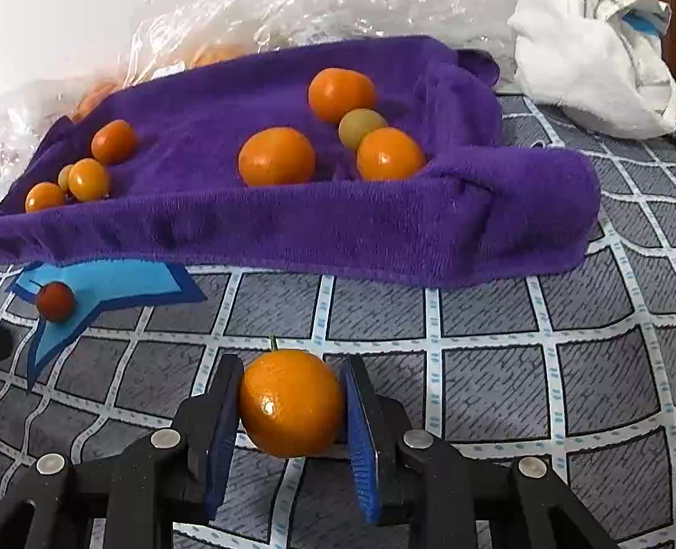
Input: Tell me if the surface at 203,244 is nearer to the camera than 30 centimetres. Reply YES or NO.
Output: YES
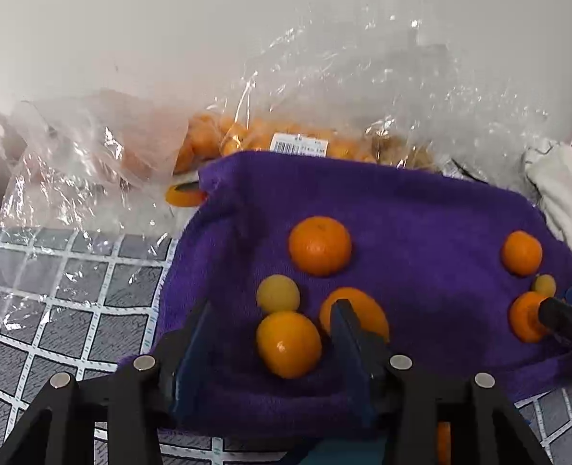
Input: Tell me if the surface at 75,108 is nearer to the camera than 50 centimetres. Reply YES or NO.
Output: YES
